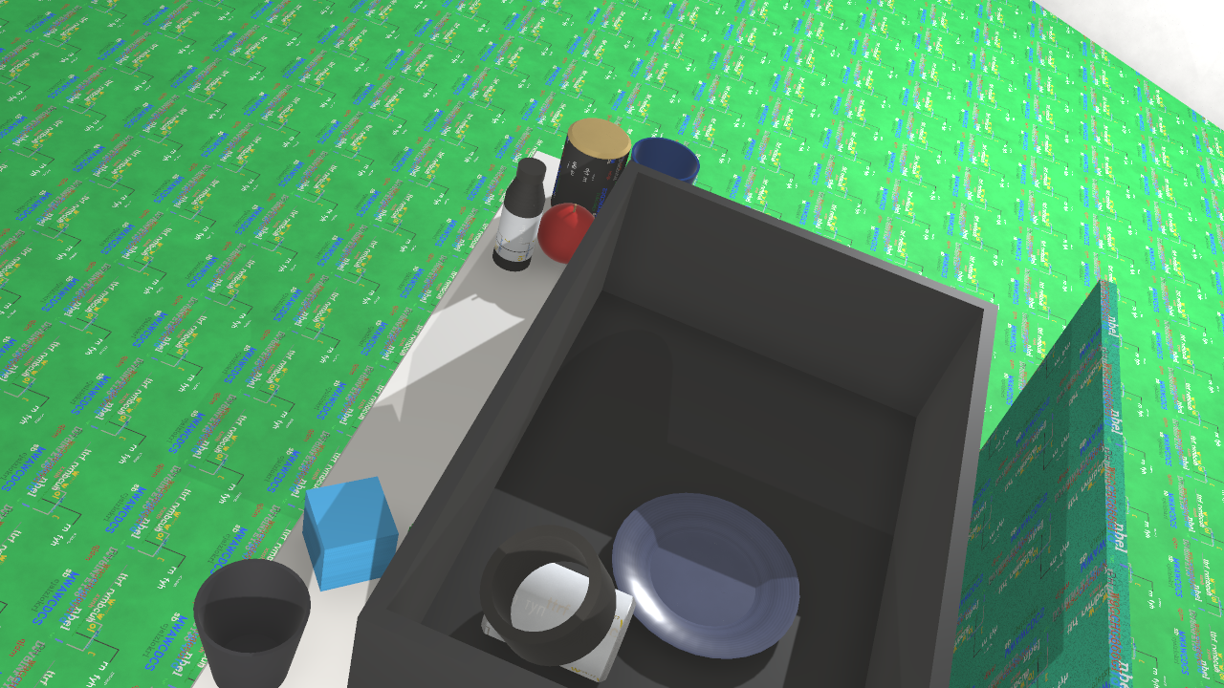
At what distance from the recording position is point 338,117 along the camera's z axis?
243.5 centimetres

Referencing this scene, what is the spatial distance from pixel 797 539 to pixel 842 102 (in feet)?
6.557

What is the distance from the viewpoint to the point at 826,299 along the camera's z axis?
4.065 feet

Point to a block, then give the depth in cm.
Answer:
(348, 532), 96.4 cm

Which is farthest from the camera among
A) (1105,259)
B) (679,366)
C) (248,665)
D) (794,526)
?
(1105,259)

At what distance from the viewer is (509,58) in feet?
8.968

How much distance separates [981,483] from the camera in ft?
5.064

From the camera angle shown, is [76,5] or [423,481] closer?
[423,481]

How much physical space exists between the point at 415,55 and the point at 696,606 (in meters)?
1.892

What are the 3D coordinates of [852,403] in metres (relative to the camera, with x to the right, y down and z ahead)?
(0.261, 0.065, 1.292)

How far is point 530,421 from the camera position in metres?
1.168

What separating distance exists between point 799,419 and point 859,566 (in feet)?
0.602

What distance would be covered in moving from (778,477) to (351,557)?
44.1 cm

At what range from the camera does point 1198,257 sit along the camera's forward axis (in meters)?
2.815

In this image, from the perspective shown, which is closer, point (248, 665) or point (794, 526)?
point (248, 665)

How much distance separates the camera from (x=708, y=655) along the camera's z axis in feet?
3.318

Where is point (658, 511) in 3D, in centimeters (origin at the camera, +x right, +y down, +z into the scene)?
(4.3, 15.6, 111.0)

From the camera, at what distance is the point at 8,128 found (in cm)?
218.6
